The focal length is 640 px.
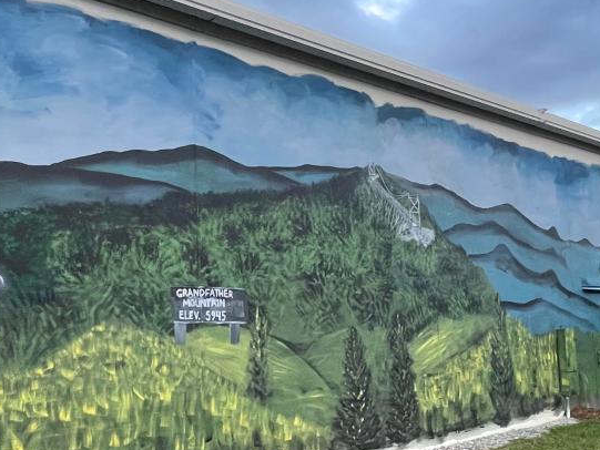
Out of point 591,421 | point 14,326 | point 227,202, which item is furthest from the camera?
point 591,421

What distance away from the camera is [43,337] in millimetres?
6566

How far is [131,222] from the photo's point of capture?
7.28 m

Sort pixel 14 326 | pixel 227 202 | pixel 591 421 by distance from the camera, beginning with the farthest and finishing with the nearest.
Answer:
pixel 591 421, pixel 227 202, pixel 14 326

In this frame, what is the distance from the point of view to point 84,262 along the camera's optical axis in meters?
6.95

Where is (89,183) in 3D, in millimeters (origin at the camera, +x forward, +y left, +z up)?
(7141, 2226, 427)

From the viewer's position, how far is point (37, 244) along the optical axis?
6743mm

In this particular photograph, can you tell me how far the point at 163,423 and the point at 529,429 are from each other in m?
6.94

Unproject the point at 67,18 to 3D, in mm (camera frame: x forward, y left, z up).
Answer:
(7318, 2458, 2186)

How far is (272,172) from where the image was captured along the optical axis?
8534 mm

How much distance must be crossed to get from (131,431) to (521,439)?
635 cm

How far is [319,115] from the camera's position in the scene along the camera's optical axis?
30.1ft

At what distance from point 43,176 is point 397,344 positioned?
5287 mm

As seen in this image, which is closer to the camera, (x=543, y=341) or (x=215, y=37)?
(x=215, y=37)

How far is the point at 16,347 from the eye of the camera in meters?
6.41

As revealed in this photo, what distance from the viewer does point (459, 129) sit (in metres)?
11.1

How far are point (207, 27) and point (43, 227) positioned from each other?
3192mm

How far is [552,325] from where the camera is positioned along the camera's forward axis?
12.1 metres

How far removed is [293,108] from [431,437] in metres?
5.33

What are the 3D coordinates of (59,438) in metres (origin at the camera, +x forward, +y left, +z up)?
(6.45, 2.37, -2.12)

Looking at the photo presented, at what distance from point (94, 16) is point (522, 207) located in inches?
322

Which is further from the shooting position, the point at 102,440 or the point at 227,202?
the point at 227,202
